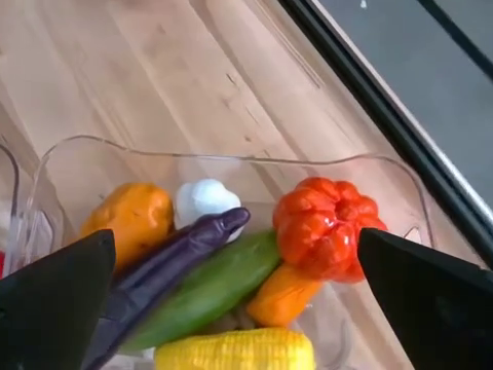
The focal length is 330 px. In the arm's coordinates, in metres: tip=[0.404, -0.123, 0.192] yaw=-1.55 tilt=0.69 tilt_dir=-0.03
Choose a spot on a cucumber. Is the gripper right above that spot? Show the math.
Cucumber: at (220, 283)
Going straight down, the gripper lands at: (216, 278)
Gap right in the image ≈ 0.004 m
Gap up in the image ≈ -0.004 m
Image right, in the arm's axes = (cos(yaw), sin(yaw)) = (cos(-1.55), sin(-1.55)) = (0.021, -1.000)
Image up, in the arm's axes = (-sin(yaw), cos(yaw)) = (1.000, 0.021)
Move = gap right · image right + gap up · image up = 0.004 · (0.021, -1.000) + (-0.004) · (1.000, 0.021) = (-0.004, -0.004) m
New position = tip + move = (0.404, -0.123) + (-0.004, -0.004) = (0.400, -0.127) m
Distance to move = √((-0.004)² + (-0.004)²) = 0.006 m
Lined up (within 0.02 m)? 0.006 < 0.02, so yes
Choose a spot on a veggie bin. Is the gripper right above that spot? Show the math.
Veggie bin: at (89, 164)
Going straight down, the gripper lands at: (216, 278)
Gap right in the image ≈ -0.120 m
Gap up in the image ≈ 0.108 m
Image right, in the arm's axes = (cos(yaw), sin(yaw)) = (cos(-1.55), sin(-1.55)) = (0.021, -1.000)
Image up, in the arm's axes = (-sin(yaw), cos(yaw)) = (1.000, 0.021)
Move = gap right · image right + gap up · image up = -0.120 · (0.021, -1.000) + 0.108 · (1.000, 0.021) = (0.105, 0.122) m
New position = tip + move = (0.404, -0.123) + (0.105, 0.122) = (0.509, -0.001) m
Distance to move = √(0.105² + 0.122²) = 0.161 m
Lined up (within 0.02 m)? 0.161 ≥ 0.02, so no
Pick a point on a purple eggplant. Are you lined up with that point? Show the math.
Purple eggplant: at (138, 292)
Going straight down, the gripper lands at: (216, 278)
Gap right in the image ≈ -0.052 m
Gap up in the image ≈ -0.012 m
Image right, in the arm's axes = (cos(yaw), sin(yaw)) = (cos(-1.55), sin(-1.55)) = (0.021, -1.000)
Image up, in the arm's axes = (-sin(yaw), cos(yaw)) = (1.000, 0.021)
Move = gap right · image right + gap up · image up = -0.052 · (0.021, -1.000) + (-0.012) · (1.000, 0.021) = (-0.013, 0.052) m
New position = tip + move = (0.404, -0.123) + (-0.013, 0.052) = (0.391, -0.071) m
Distance to move = √((-0.013)² + 0.052²) = 0.054 m
Lined up (within 0.02 m)? 0.054 ≥ 0.02, so no
